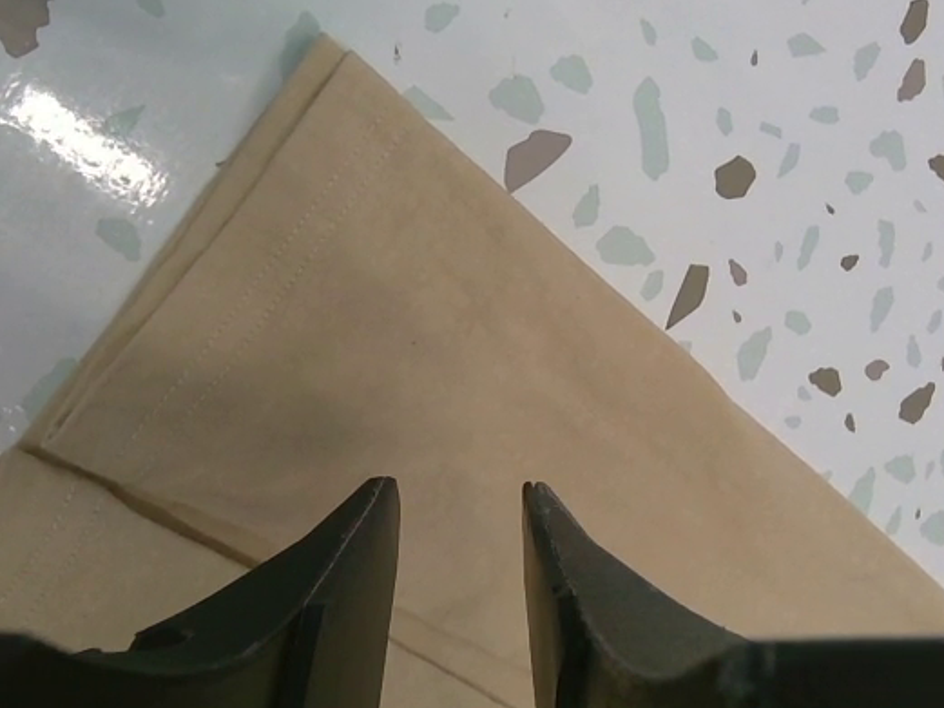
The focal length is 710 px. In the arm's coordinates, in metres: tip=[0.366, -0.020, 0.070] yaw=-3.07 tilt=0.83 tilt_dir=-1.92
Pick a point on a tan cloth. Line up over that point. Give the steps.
Tan cloth: pixel (359, 314)
Spot straight below the gripper: (379, 443)
Error right in the image ~ -0.005 m
Error up in the image ~ 0.036 m
Image right, in the arm's axes = (cos(yaw), sin(yaw)) = (cos(-3.07), sin(-3.07)) = (-0.997, -0.072)
Image up, in the arm's axes = (-sin(yaw), cos(yaw)) = (0.072, -0.997)
Move = error right * image right + error up * image up = -0.005 * (-0.997, -0.072) + 0.036 * (0.072, -0.997) = (0.008, -0.036) m
New position = tip + move = (0.366, -0.020) + (0.008, -0.036) = (0.374, -0.056) m
Distance to move = sqrt(0.008**2 + (-0.036)**2) = 0.037 m
Lined up before the move (within 0.02 m)? 0.037 >= 0.02, so no
